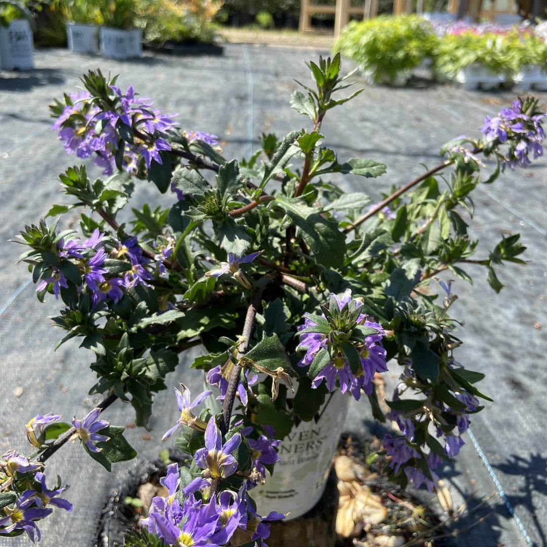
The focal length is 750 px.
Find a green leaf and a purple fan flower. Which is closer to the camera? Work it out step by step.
Green leaf: pixel (315, 231), depth ≈ 48.6 cm
Purple fan flower: pixel (340, 362), depth ≈ 43.3 cm
Compare the depths: 43.3 < 48.6
Answer: purple fan flower
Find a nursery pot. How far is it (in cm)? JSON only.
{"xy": [304, 462], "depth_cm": 59.0}
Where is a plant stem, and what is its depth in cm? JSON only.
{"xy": [240, 353], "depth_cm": 44.3}
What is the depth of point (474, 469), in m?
0.690
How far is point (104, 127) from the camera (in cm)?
50.1
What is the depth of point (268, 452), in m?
0.449
